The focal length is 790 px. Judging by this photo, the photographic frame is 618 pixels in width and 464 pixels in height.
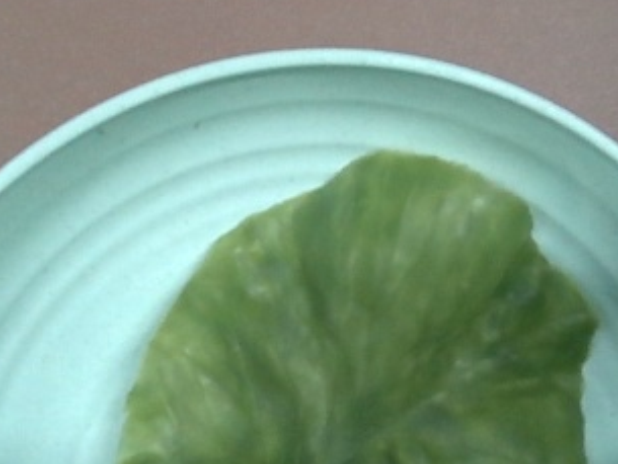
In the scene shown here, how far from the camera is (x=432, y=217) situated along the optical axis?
0.17 meters

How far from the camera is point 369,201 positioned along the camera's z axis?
167mm

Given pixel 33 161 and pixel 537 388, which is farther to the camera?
pixel 537 388

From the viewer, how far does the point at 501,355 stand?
6.65 inches

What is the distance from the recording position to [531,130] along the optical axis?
6.57 inches

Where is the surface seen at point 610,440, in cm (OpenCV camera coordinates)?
(7.1, 4.9, 17.8)

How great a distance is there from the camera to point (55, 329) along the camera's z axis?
0.16 m

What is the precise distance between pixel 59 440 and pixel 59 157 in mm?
58

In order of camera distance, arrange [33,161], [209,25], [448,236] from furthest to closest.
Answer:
[209,25] > [448,236] > [33,161]

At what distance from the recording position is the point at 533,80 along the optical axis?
19.6 cm

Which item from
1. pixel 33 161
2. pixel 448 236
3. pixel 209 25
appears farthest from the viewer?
pixel 209 25

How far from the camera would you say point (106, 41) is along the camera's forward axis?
18.2 cm

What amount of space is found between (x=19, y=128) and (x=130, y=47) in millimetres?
31

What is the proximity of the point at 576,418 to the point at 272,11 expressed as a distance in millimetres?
117

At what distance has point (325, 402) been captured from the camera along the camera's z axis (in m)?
0.16

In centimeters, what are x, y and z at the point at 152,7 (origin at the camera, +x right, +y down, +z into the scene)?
(-3.5, -5.1, 18.5)

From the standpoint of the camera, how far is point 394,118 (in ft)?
0.56

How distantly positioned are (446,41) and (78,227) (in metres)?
0.10

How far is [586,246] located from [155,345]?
0.10m

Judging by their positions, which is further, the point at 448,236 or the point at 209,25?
the point at 209,25

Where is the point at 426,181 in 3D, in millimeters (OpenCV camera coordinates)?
(25, -11, 168)

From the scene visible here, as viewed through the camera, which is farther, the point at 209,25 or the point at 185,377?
the point at 209,25

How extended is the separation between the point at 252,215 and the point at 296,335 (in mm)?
28
